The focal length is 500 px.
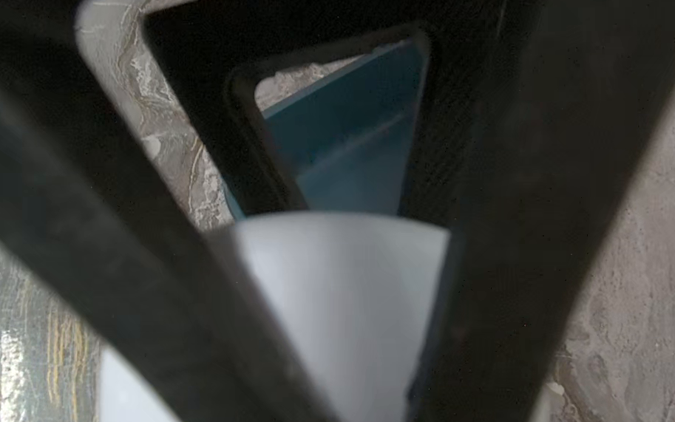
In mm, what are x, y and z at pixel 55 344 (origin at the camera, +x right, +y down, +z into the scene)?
(-158, 70, 268)

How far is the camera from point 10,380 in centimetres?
25.4

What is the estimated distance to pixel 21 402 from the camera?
25.0cm

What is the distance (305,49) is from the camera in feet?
0.298

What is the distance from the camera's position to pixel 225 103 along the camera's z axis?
9.4 cm

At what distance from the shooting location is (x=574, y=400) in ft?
1.043

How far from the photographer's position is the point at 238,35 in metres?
0.091

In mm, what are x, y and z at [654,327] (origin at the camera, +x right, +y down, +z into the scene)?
(232, 81, 361)

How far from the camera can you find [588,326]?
0.348 metres

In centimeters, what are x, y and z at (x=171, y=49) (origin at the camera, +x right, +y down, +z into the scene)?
(-3.0, -2.6, 9.2)

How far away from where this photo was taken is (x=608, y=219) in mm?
37

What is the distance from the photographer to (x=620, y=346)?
346 mm
